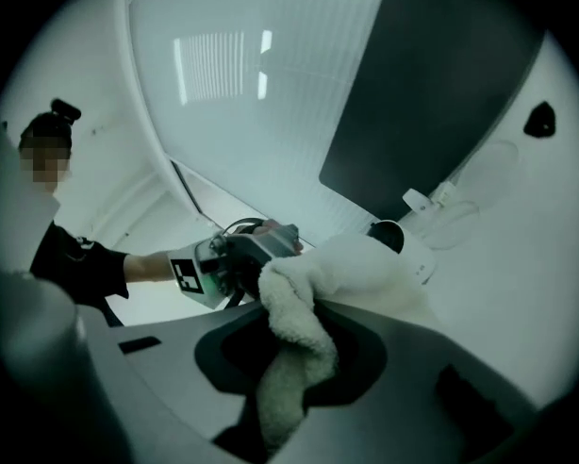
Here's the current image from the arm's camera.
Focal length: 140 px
**What's the distance from my viewpoint to the point at (x=178, y=269)?**
16.8cm

**How much farther off is the point at (x=256, y=184) than the point at (x=256, y=105)?**
27.9cm

**Which is further off, the point at (x=211, y=279) or the point at (x=340, y=207)?**
the point at (x=340, y=207)

**Find which of the point at (x=221, y=174) and the point at (x=316, y=116) lies farther from the camera.**
the point at (x=221, y=174)

